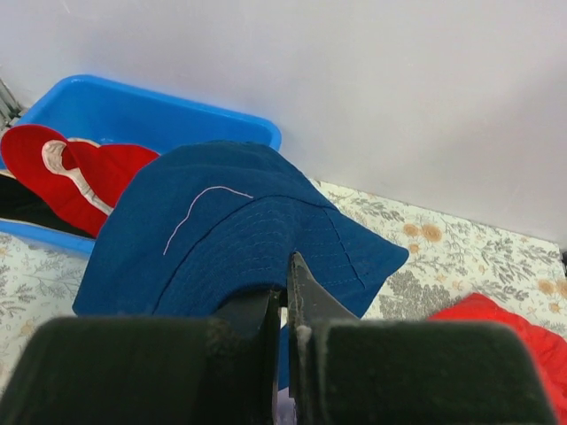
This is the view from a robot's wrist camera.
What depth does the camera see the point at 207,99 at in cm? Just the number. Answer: 59.1
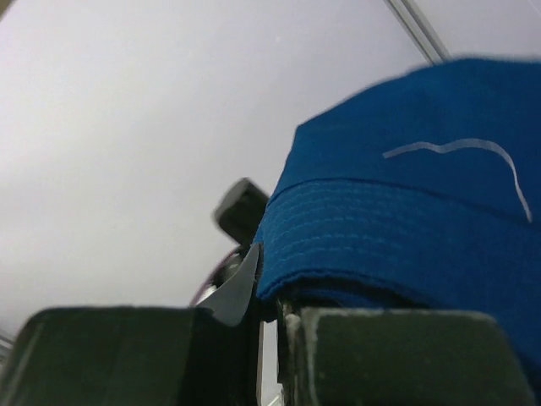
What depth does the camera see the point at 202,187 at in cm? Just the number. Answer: 66.4
